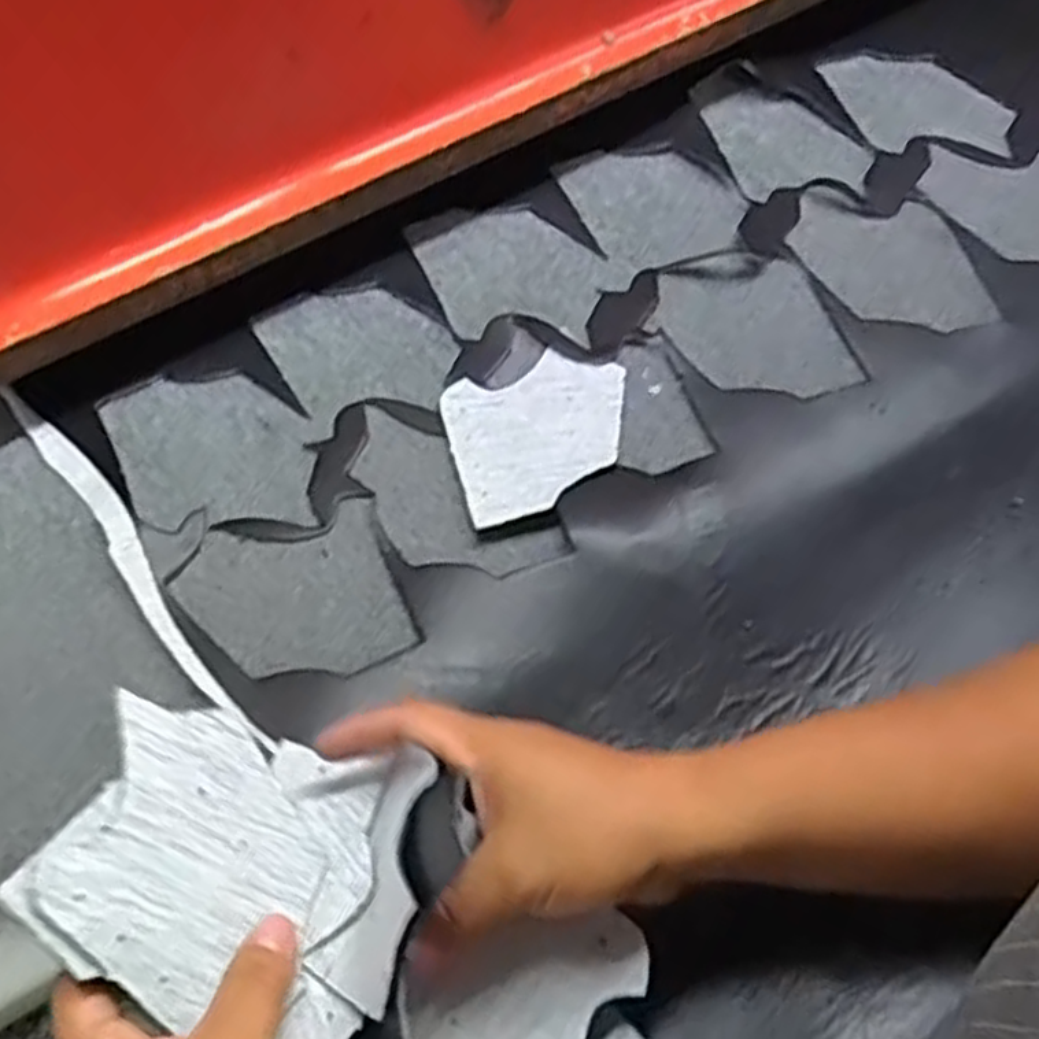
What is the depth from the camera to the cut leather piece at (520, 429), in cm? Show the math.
Edge pixels: (444, 428), (626, 372)
Actual size across the line of sight ≈ 10.6 cm
Size in pixels = sqrt((626 - 444)^2 + (428 - 372)^2) = 190 px
Focal length ≈ 1000 px
Distance from the camera = focal length * actual size / size in pixels = 1000 * 10.6 / 190 = 55.8 cm
